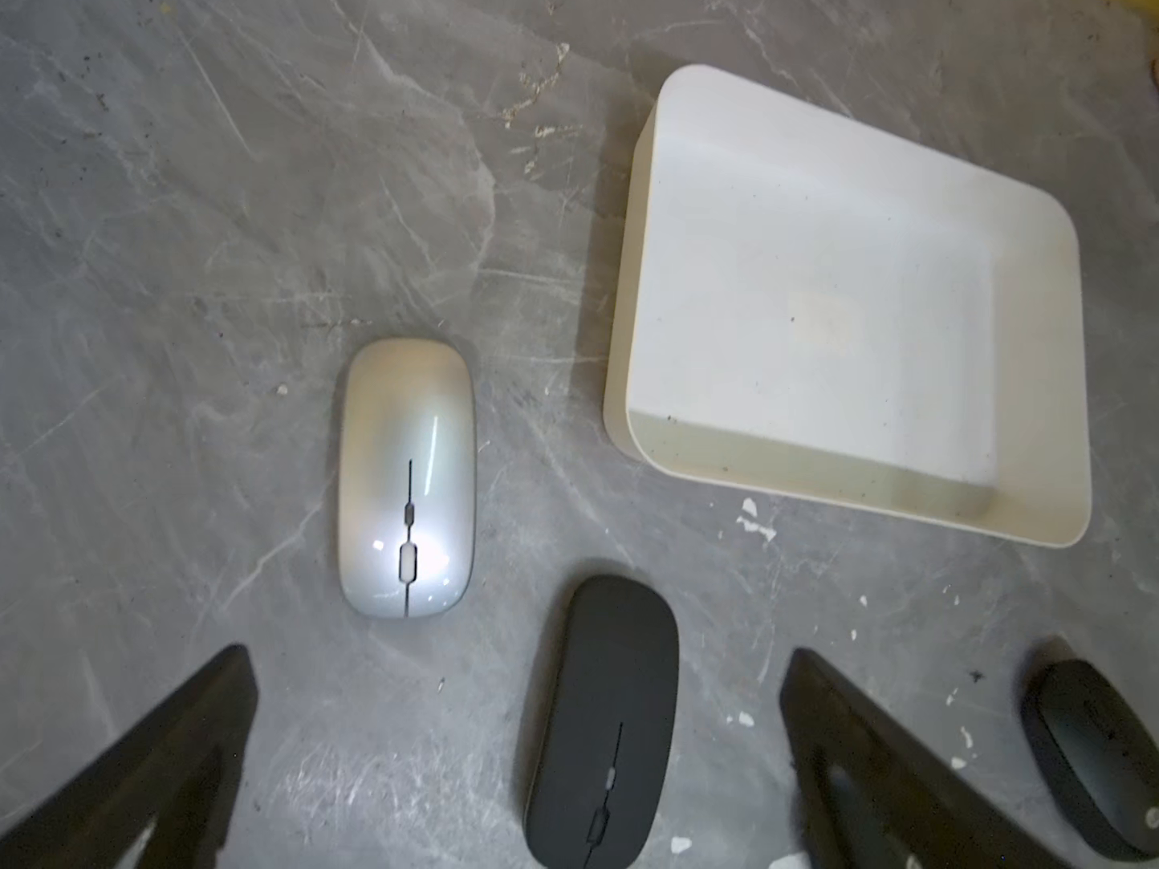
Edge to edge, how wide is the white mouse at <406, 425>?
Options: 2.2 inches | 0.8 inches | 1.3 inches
2.2 inches
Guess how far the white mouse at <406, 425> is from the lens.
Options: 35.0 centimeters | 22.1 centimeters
22.1 centimeters
